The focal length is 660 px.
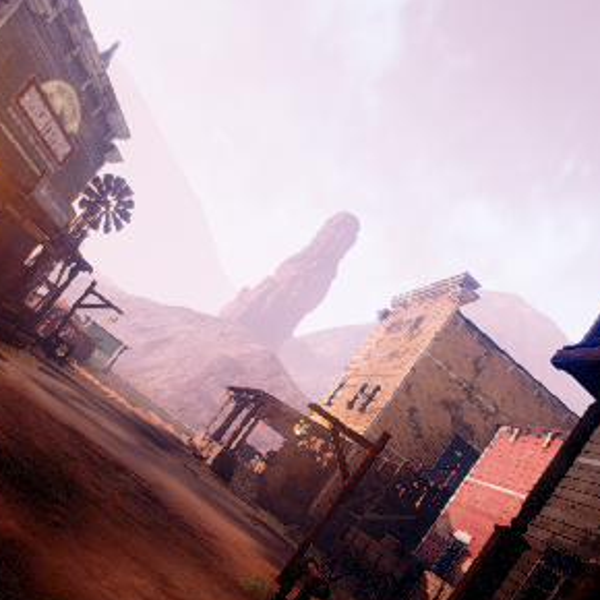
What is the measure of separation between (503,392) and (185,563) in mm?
21833

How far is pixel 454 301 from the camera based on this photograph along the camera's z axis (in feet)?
91.4

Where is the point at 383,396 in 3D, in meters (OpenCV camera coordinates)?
(3.51, 4.12, 27.12)

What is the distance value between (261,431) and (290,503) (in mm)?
43811

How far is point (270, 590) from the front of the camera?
9040 mm

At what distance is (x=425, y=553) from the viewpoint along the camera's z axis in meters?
19.4

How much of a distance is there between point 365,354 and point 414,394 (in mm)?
8313

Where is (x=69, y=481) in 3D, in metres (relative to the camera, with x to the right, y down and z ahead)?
(-2.90, 2.32, 8.22)

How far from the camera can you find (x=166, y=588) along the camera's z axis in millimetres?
6448

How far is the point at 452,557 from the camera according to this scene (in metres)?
18.1

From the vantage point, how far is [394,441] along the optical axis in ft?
85.7

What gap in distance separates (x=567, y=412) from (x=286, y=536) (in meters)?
14.2

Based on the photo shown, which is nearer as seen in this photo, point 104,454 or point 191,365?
point 104,454

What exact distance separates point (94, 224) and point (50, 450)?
25.3 metres

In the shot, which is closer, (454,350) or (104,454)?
(104,454)

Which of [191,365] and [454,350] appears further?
[191,365]

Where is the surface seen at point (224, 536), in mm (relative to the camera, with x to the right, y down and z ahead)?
(-1462, 4605, 12256)

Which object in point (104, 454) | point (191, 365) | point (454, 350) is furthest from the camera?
point (191, 365)

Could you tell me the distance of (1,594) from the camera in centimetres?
402

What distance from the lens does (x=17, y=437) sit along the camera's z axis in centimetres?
868

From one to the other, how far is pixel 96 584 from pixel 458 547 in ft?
49.9

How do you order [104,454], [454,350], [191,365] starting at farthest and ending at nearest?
[191,365] → [454,350] → [104,454]

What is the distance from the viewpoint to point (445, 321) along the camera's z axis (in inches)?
1069
